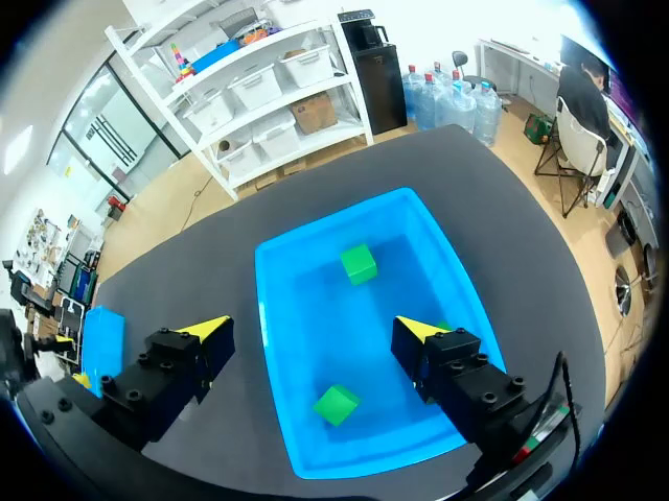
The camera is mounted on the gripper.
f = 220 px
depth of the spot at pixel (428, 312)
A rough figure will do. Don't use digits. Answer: eight inches
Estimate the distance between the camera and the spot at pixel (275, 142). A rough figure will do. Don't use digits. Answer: fifty-two inches
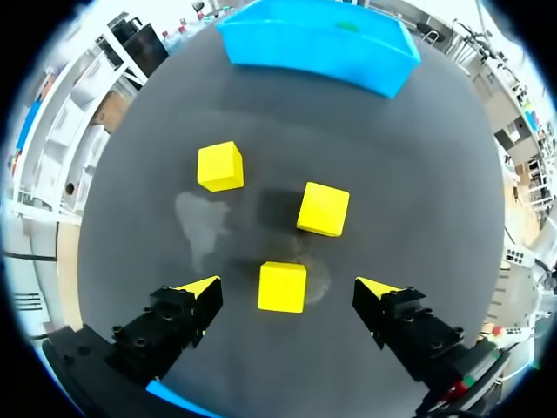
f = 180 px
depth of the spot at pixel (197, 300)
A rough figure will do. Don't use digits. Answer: three inches
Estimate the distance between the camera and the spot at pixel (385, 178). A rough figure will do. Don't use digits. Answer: six inches
